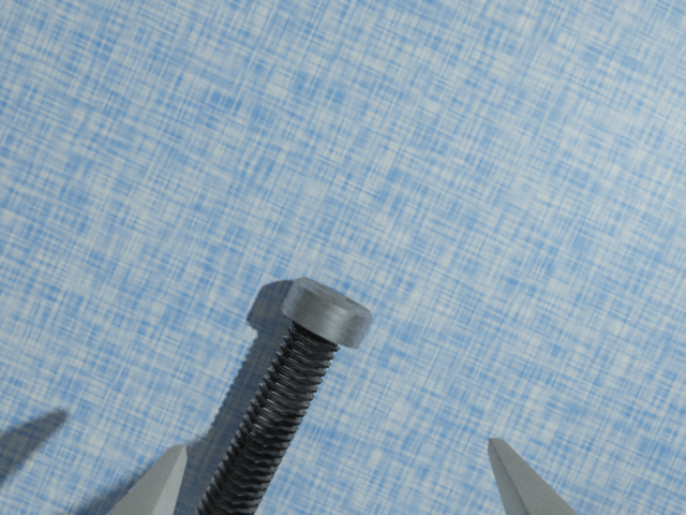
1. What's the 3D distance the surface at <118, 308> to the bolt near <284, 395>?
I get 2.9 inches.
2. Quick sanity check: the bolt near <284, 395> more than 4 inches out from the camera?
yes
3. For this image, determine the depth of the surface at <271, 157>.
About 8.9 inches.
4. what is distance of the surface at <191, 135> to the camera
I'd say 8.8 inches.
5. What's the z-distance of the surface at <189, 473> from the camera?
9.0 inches.
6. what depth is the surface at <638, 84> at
The surface at <638, 84> sits about 9.0 inches away.
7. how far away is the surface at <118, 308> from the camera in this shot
Around 8.9 inches.
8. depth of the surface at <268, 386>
Depth: 8.3 inches.
